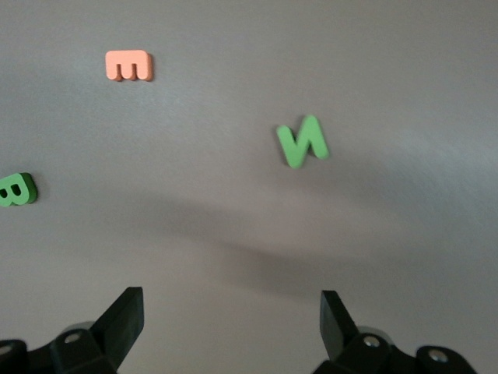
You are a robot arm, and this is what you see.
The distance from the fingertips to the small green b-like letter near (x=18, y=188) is 8 inches.
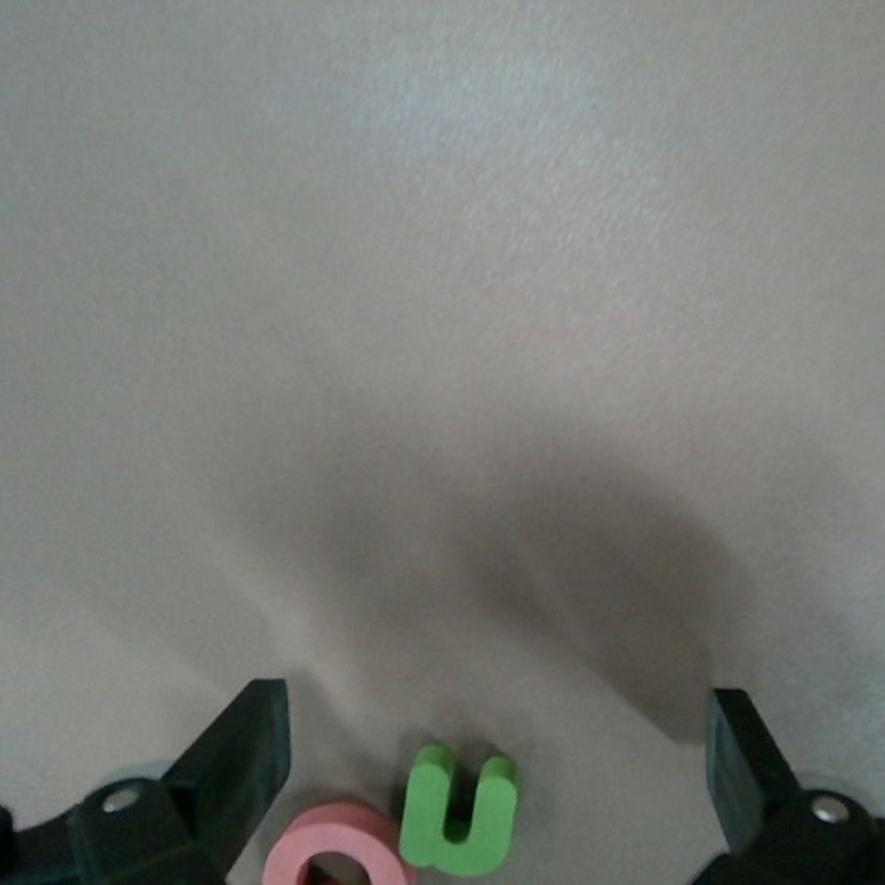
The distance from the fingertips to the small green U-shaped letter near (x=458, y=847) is 1 inch.
